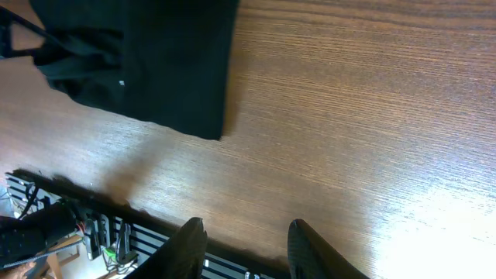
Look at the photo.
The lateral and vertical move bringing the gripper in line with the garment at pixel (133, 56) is 15cm left and 3cm up.
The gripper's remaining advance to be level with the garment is 28cm.
